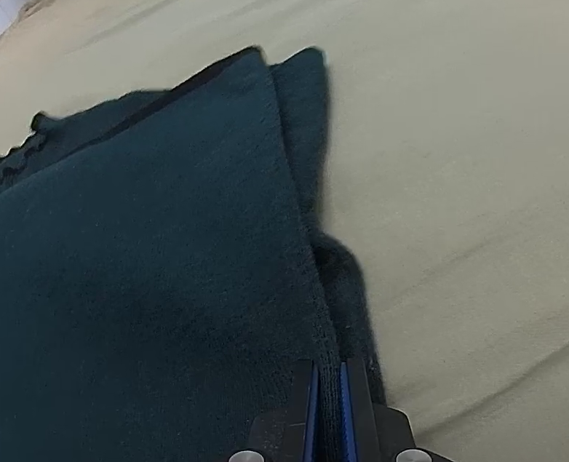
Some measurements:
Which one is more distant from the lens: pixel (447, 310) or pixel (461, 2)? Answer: Pixel (461, 2)
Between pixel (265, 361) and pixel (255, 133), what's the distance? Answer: 11.3 centimetres
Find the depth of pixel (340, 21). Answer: 29.0 centimetres
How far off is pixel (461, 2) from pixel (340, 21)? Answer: 8.5 centimetres
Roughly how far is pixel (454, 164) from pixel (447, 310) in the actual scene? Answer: 6.6 centimetres
